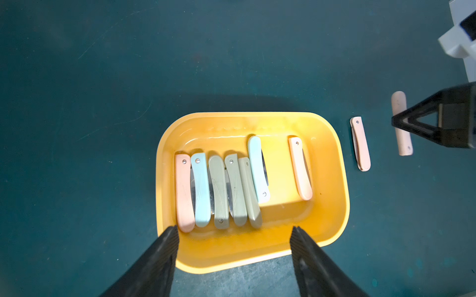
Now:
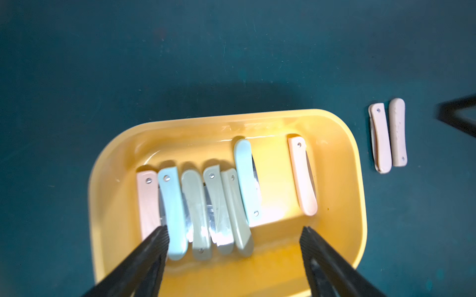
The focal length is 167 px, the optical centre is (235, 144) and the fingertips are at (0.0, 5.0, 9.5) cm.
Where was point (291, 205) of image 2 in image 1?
[292, 191]
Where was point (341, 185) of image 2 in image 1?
[329, 172]
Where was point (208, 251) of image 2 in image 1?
[226, 222]
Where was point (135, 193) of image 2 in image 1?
[174, 170]
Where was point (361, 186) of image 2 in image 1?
[344, 174]
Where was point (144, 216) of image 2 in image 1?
[179, 189]
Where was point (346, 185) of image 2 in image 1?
[333, 172]
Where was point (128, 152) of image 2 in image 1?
[175, 138]
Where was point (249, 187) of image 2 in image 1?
[258, 172]
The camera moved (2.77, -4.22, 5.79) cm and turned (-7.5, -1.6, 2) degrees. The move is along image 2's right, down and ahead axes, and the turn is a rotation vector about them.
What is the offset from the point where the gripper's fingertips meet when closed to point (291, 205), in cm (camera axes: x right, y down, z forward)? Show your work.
In image 1: (292, 191)
Lens distortion: small
Corrected for the turn = (292, 191) rotated by (7.5, 1.6, -2) degrees = (297, 166)
Disparity in y = 166 − 205 = -39 px
Pixels from centre = 166 − 144 = 22 px
Depth = (focal length × move down − pixels from centre × move ahead) / disparity = (167 × (-4.22) − 22 × 5.79) / (-39) = (-704.74 − 127.38) / (-39) = -832.12 / (-39) = 21.3 cm
Right of the camera ≈ 7.1 cm
Down from the camera ≈ 7.3 cm
Offset = (right, down, depth) − fingertips = (7.1, 7.3, 21.3) − (0.0, 5.0, 9.5) = (7.1, 2.3, 11.8) cm
Would closing now pinch that exact spot? no
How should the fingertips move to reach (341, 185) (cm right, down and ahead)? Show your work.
In image 1: (329, 172)
Lens distortion: small
Corrected for the turn = (329, 172) rotated by (7.5, 1.6, -2) degrees = (335, 147)
Disparity in y = 147 − 185 = -38 px
Pixels from centre = 147 − 144 = 3 px
Depth = (focal length × move down − pixels from centre × move ahead) / disparity = (167 × (-4.22) − 3 × 5.79) / (-38) = (-704.74 − 17.37) / (-38) = -722.11 / (-38) = 19.0 cm
Right of the camera ≈ 12.0 cm
Down from the camera ≈ 4.4 cm
Offset = (right, down, depth) − fingertips = (12.0, 4.4, 19.0) − (0.0, 5.0, 9.5) = (12.0, -0.6, 9.5) cm
Would closing now pinch that exact spot? no
